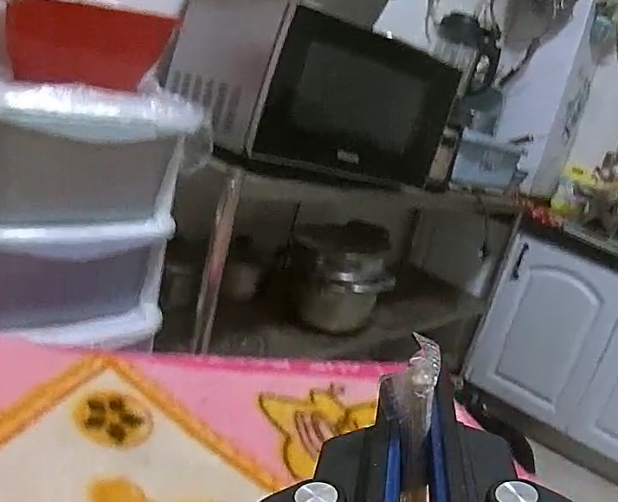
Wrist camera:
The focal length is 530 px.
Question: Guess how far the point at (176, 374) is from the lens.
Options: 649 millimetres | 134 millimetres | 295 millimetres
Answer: 649 millimetres

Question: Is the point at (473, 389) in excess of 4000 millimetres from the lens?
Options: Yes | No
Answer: No

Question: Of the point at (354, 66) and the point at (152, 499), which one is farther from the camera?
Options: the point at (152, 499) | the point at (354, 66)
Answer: the point at (354, 66)

